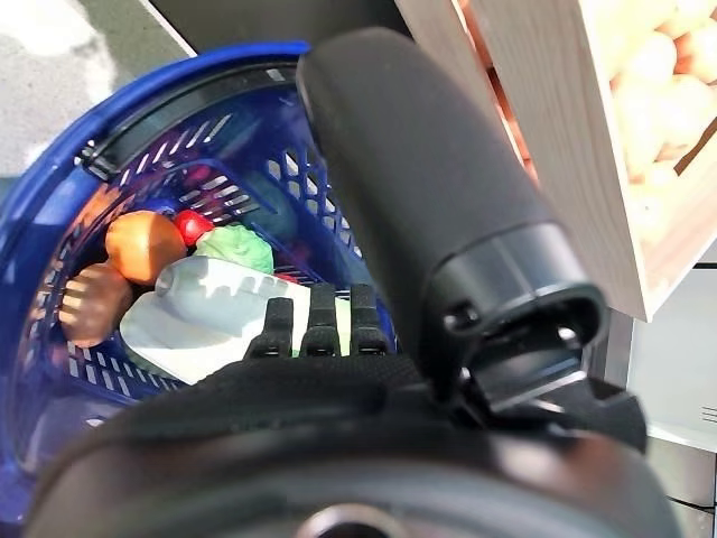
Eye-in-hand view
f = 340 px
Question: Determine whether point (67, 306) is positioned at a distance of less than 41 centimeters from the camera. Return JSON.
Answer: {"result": true}

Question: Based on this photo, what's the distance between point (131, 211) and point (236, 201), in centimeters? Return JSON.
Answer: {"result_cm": 9.6}

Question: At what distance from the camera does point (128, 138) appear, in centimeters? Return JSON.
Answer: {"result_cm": 14.3}

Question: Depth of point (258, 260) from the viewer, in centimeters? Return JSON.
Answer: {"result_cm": 35.1}

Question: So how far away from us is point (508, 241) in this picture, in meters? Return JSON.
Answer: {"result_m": 0.053}

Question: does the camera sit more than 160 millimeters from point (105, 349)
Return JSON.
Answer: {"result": true}

